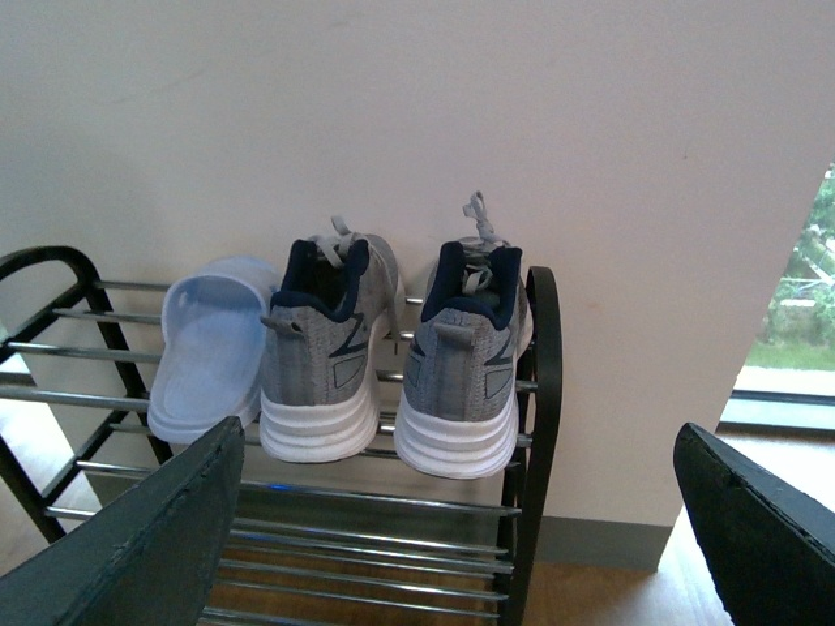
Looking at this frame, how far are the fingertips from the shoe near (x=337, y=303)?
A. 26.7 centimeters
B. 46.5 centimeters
A

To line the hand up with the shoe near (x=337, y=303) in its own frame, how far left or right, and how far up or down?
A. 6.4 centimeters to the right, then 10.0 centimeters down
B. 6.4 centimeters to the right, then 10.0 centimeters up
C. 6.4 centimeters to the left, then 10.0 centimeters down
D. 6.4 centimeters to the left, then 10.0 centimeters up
C

